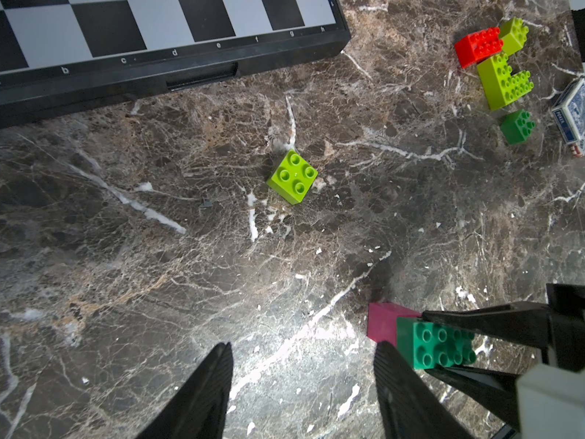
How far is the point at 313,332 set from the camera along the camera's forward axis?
0.226 metres

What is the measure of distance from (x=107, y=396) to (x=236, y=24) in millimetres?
264

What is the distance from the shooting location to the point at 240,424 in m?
0.201

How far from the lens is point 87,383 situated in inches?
6.64

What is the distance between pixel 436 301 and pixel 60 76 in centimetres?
37.1

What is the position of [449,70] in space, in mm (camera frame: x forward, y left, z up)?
(313, -208, 184)

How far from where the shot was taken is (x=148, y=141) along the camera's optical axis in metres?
0.187

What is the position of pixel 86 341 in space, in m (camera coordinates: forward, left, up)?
(0.170, 0.136, -0.076)

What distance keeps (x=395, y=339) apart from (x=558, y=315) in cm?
10.6

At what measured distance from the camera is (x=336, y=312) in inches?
9.28

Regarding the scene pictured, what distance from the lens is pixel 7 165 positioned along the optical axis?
6.27 inches

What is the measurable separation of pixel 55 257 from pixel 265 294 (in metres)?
0.144

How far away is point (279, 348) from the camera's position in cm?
21.5

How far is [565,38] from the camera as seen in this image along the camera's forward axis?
1.403 ft

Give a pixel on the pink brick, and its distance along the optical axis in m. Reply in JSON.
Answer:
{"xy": [384, 323], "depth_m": 0.226}

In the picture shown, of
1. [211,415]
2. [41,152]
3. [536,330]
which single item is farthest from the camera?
[41,152]

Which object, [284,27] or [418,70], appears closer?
[284,27]

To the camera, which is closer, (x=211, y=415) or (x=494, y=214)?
(x=211, y=415)
